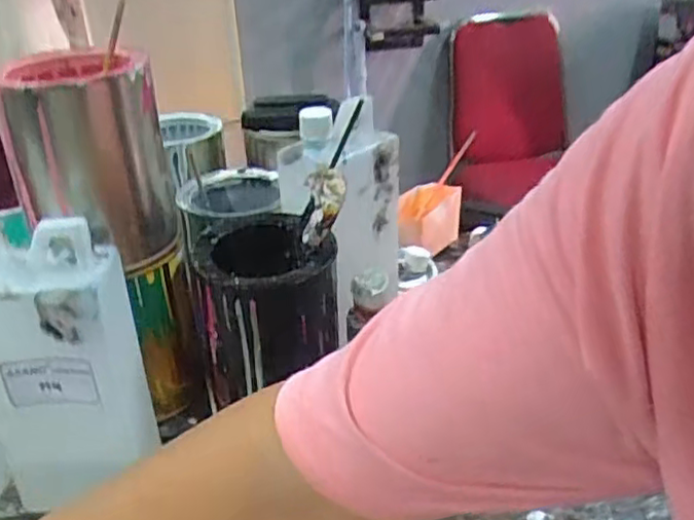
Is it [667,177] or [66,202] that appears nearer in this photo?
[667,177]

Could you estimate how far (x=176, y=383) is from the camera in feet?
1.98

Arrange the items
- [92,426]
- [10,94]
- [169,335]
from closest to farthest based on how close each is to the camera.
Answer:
[10,94] → [92,426] → [169,335]

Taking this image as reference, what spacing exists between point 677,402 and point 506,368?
0.182 feet

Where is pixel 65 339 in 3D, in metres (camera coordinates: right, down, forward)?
(-0.178, 0.050, 0.433)

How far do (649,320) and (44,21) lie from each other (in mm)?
1734

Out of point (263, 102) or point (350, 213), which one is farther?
point (263, 102)

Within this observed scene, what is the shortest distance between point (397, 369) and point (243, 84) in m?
2.37

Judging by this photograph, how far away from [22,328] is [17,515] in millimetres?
179

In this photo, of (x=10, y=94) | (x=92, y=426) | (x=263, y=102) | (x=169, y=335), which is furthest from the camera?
(x=263, y=102)

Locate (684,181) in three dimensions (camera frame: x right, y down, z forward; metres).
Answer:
(0.101, -0.024, 0.215)

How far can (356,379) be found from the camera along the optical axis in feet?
0.95

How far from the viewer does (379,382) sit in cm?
28.3

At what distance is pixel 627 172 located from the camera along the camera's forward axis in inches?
8.89

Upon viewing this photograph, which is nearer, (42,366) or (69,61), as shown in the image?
(42,366)

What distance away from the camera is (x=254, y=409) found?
0.32 meters

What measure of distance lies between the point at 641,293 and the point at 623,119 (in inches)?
2.25

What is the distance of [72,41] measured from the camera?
1.78 metres

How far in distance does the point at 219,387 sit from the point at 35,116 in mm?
250

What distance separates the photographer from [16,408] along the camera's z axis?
1.498 feet

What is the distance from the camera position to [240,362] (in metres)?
0.53

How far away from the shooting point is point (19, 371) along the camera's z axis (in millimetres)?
443

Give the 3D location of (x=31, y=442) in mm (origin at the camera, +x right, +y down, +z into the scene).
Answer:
(-217, 125, 471)
